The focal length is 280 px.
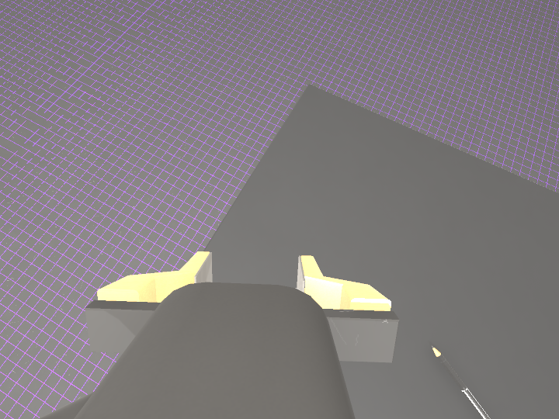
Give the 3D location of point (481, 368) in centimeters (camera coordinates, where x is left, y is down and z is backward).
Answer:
(-23.2, 18.2, -31.9)

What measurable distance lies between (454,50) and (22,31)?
7.237 feet

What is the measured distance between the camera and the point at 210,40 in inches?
55.99

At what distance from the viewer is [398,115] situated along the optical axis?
1.310 metres

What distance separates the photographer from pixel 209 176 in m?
1.173

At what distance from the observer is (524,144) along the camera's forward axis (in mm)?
1280

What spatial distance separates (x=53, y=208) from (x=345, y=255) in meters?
1.235

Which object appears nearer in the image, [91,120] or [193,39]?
[91,120]

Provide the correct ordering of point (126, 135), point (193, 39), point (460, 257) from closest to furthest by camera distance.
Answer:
point (460, 257)
point (126, 135)
point (193, 39)

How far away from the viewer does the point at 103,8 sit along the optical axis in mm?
1470

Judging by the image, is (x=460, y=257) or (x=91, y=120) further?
(x=91, y=120)

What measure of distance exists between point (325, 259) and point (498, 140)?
1381mm

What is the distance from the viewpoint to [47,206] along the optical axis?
110.6 cm

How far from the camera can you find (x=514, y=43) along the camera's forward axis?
4.884 ft

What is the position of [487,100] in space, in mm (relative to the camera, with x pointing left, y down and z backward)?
(-1014, -531, -1357)

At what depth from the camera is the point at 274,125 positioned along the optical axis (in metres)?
1.268

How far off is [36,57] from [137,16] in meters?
0.523
